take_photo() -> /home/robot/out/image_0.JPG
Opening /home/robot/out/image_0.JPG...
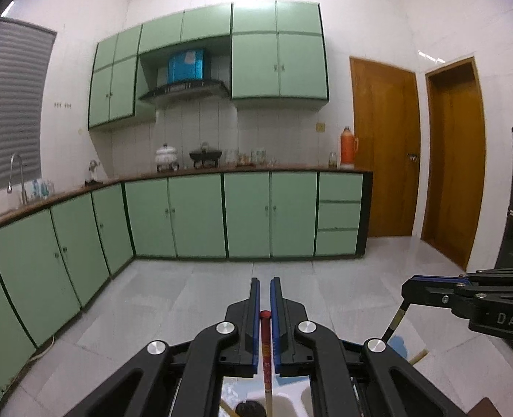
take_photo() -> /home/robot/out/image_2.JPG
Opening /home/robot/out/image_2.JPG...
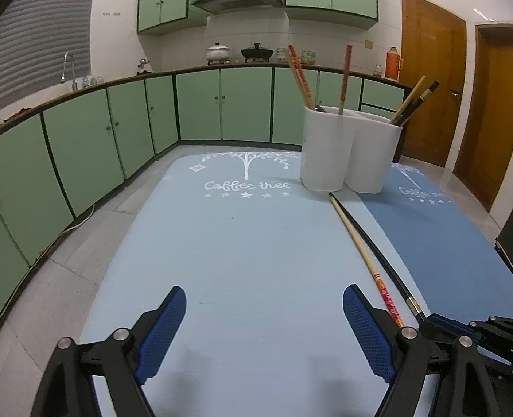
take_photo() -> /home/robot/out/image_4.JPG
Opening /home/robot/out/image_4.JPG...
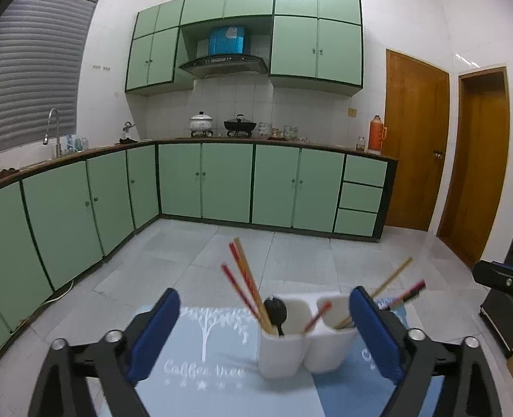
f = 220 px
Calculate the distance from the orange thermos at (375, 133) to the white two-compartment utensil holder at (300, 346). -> ~1.89 m
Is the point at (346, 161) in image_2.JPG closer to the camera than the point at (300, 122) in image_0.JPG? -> yes
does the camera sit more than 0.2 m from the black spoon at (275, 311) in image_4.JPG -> yes
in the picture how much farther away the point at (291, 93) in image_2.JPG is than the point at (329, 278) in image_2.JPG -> ~1.47 m
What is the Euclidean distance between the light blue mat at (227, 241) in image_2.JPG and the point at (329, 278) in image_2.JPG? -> ~0.11 m
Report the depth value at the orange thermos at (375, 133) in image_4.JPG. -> ~1.64 m
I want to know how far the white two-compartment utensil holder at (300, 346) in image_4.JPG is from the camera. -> ~0.24 m
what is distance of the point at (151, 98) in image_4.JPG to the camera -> ~2.28 m
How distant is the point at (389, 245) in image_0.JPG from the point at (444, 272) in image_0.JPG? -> ~0.72 m
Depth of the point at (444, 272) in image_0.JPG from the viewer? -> ~1.39 m
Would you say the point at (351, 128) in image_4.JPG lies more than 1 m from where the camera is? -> yes
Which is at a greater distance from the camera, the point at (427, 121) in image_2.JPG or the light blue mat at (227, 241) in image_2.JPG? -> the point at (427, 121) in image_2.JPG
